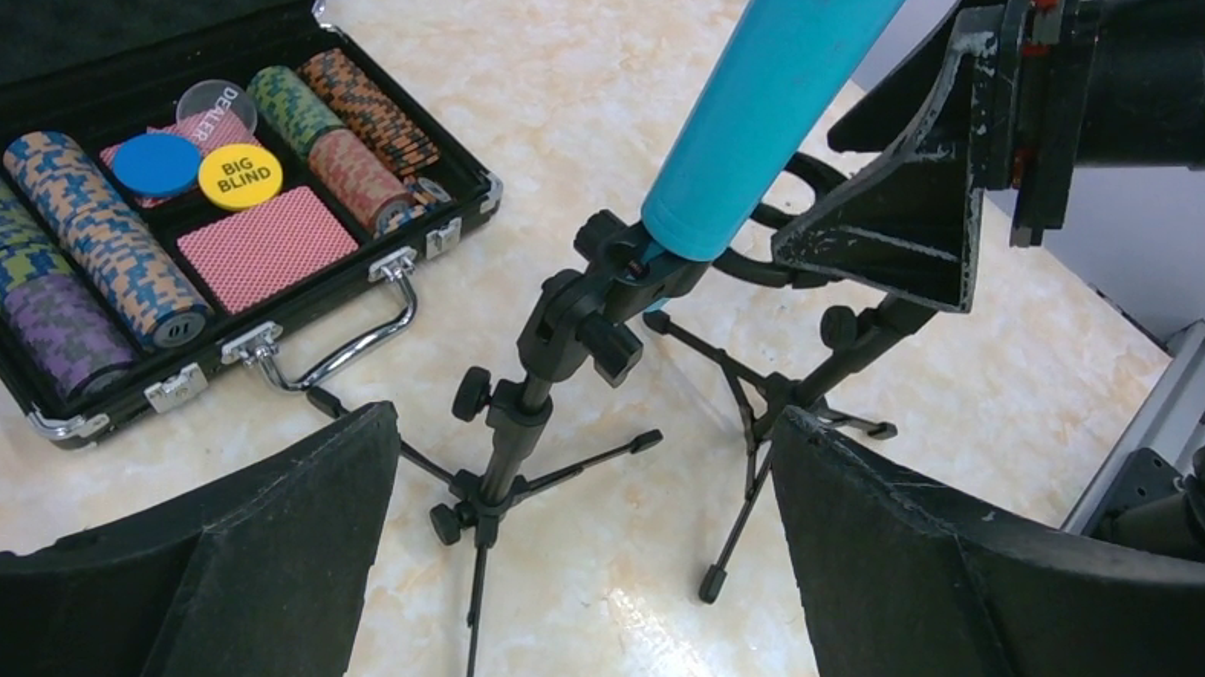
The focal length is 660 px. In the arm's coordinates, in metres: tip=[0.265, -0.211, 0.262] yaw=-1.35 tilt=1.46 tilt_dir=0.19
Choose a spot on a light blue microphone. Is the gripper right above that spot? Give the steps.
Light blue microphone: pixel (817, 16)
Spot straight below the gripper: (479, 617)
Error right in the image ≈ 0.044 m
Error up in the image ≈ 0.081 m
Image right, in the arm's axes = (cos(yaw), sin(yaw)) = (cos(-1.35), sin(-1.35)) = (0.219, -0.976)
Image up, in the arm's axes = (-sin(yaw), cos(yaw)) = (0.976, 0.219)
Move = error right · image right + error up · image up = 0.044 · (0.219, -0.976) + 0.081 · (0.976, 0.219) = (0.089, -0.025) m
Goal = tip + move = (0.265, -0.211) + (0.089, -0.025) = (0.354, -0.236) m
Length of the move = √(0.089² + (-0.025)²) = 0.092 m
Lined up (within 0.02 m)? 0.092 ≥ 0.02, so no
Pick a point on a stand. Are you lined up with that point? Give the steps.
Stand: pixel (861, 336)
Spot straight below the gripper: (479, 617)
Error right in the image ≈ 0.163 m
Error up in the image ≈ 0.112 m
Image right, in the arm's axes = (cos(yaw), sin(yaw)) = (cos(-1.35), sin(-1.35)) = (0.219, -0.976)
Image up, in the arm's axes = (-sin(yaw), cos(yaw)) = (0.976, 0.219)
Move = error right · image right + error up · image up = 0.163 · (0.219, -0.976) + 0.112 · (0.976, 0.219) = (0.145, -0.135) m
Goal = tip + move = (0.265, -0.211) + (0.145, -0.135) = (0.410, -0.346) m
Length of the move = √(0.145² + (-0.135)²) = 0.198 m
Lined up (within 0.02 m)? 0.198 ≥ 0.02, so no
